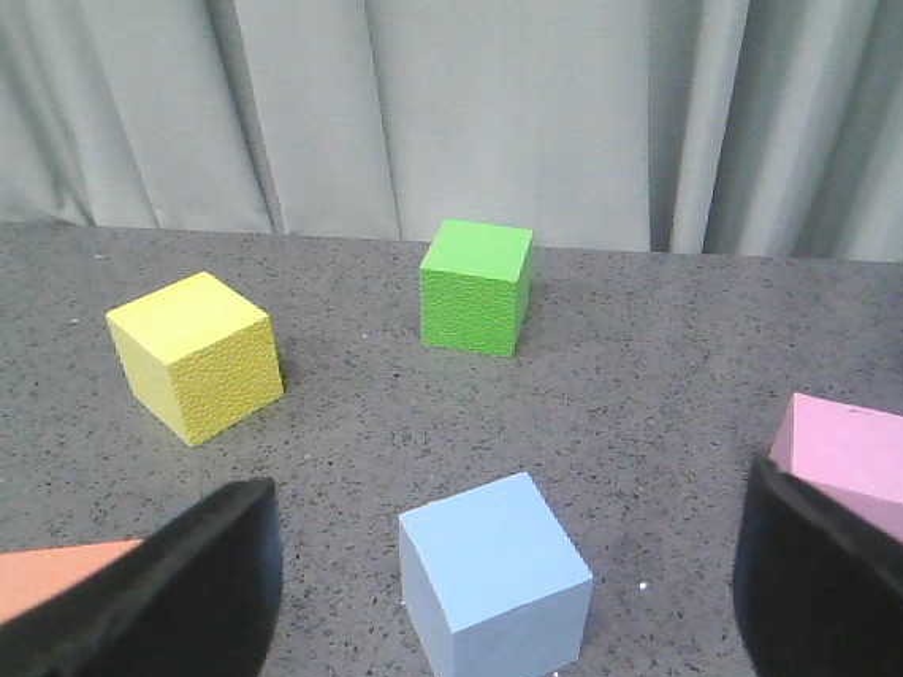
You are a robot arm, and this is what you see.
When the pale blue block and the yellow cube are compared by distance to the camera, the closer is the pale blue block.
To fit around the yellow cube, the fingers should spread 89mm.
